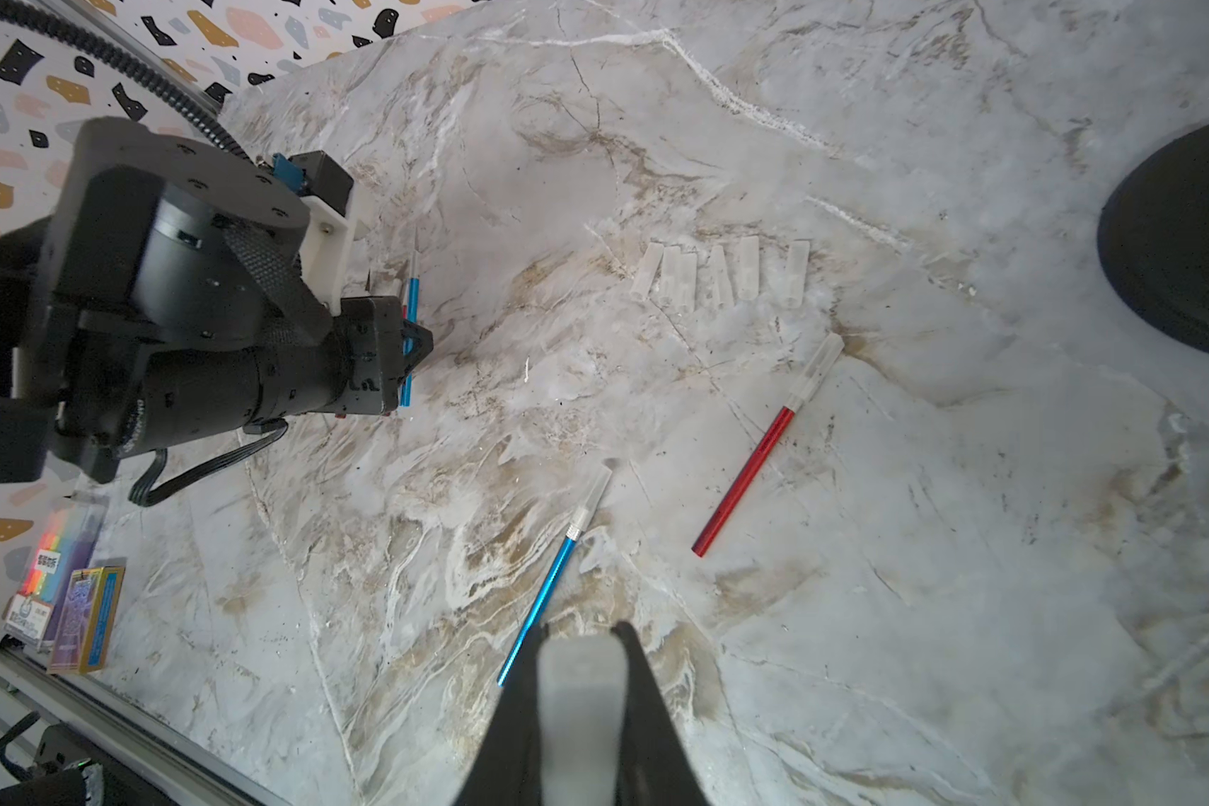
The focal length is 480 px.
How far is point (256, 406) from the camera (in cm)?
23.3
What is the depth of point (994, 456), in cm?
23.5
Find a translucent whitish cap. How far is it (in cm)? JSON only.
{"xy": [833, 344], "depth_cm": 27.1}
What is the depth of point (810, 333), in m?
0.29
